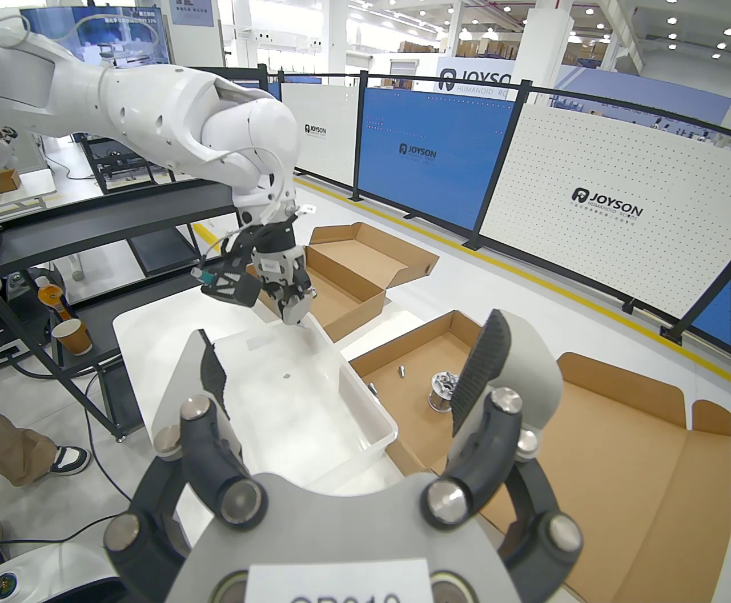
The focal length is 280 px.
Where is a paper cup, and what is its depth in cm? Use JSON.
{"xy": [74, 336], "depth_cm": 72.5}
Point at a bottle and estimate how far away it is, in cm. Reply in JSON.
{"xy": [53, 298], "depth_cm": 72.9}
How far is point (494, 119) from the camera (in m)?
1.709
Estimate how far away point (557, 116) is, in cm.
147.7
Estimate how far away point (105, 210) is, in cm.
72.5
